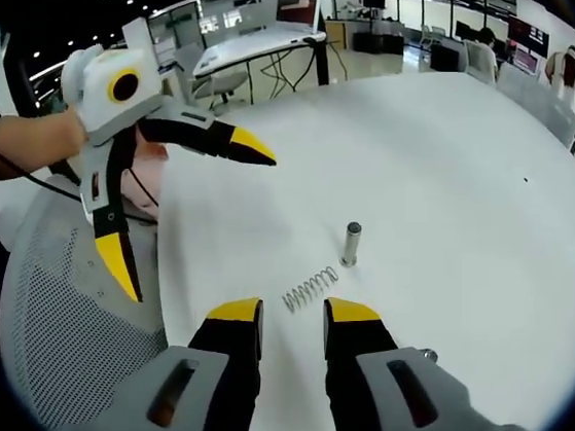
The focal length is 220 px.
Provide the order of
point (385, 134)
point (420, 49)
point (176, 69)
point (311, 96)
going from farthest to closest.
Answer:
point (420, 49)
point (176, 69)
point (311, 96)
point (385, 134)

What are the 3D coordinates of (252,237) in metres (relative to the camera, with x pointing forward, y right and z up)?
(0.236, -0.038, -0.024)

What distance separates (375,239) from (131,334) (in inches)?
10.97

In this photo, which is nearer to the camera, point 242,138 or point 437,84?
point 242,138

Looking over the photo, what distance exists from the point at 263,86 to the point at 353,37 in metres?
2.839

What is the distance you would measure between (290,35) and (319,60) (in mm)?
243

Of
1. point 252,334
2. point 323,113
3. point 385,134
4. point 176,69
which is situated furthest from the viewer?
point 176,69

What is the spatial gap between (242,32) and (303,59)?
1.767 meters

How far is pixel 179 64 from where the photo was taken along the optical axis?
4.839ft

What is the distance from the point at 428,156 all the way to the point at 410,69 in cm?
396.5

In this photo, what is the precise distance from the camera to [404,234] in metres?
0.208

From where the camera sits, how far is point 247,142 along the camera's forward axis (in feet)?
0.560

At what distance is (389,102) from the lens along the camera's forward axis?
395mm

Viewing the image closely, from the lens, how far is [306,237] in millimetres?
226

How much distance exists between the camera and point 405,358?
5.0 cm

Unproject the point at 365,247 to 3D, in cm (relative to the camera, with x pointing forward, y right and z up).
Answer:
(20.7, 7.8, -3.2)

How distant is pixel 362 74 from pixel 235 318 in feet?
11.239

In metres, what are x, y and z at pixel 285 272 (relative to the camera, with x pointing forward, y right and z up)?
(0.205, -0.002, -0.054)

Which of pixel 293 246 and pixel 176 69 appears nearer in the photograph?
pixel 293 246

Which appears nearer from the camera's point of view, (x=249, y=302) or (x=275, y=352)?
(x=249, y=302)

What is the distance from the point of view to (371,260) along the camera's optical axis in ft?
0.648

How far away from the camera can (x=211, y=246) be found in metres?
0.236

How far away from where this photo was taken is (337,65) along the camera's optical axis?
9.427ft
